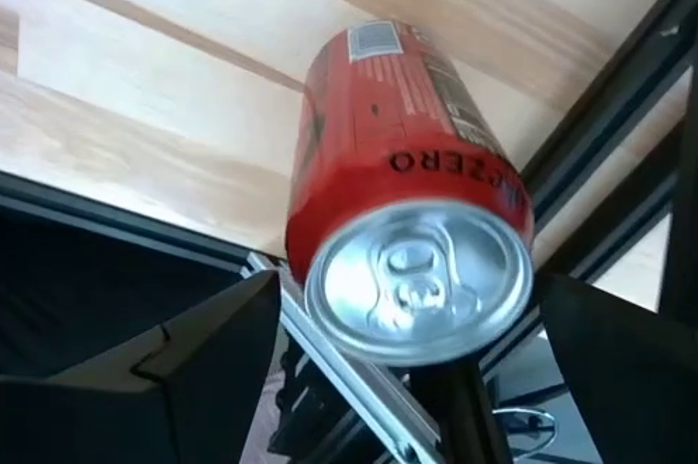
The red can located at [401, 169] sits 30 millimeters from the gripper's fingertips.
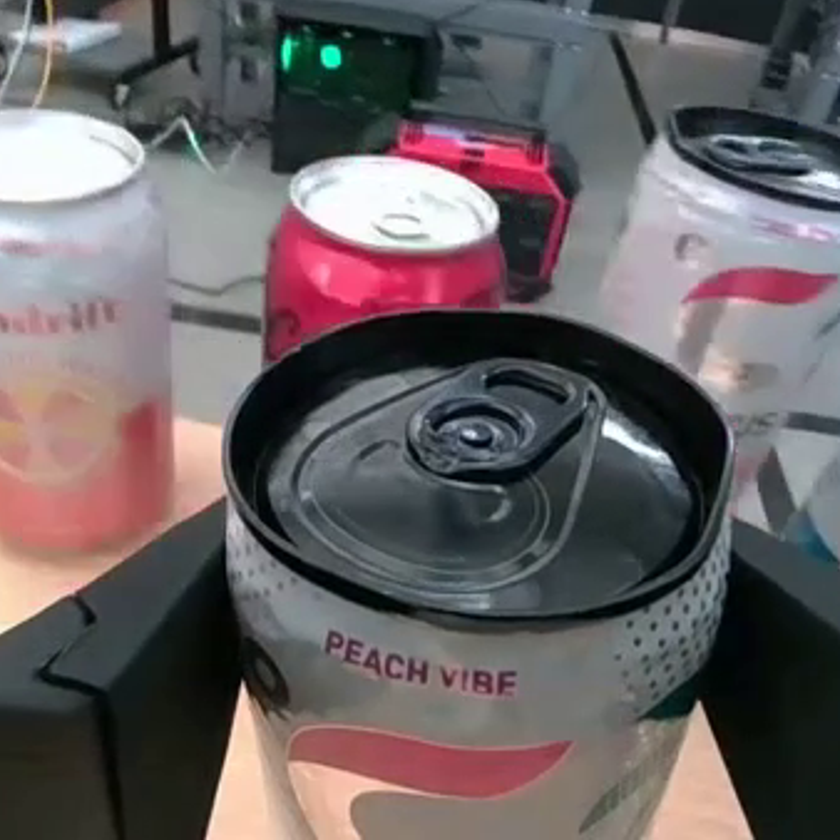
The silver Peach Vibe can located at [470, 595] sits 36 millimeters from the gripper's fingertips.
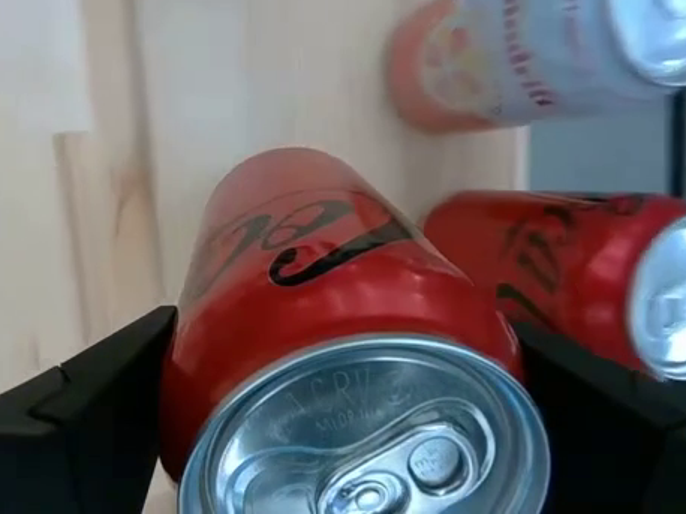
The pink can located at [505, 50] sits 119 millimeters from the gripper's fingertips.
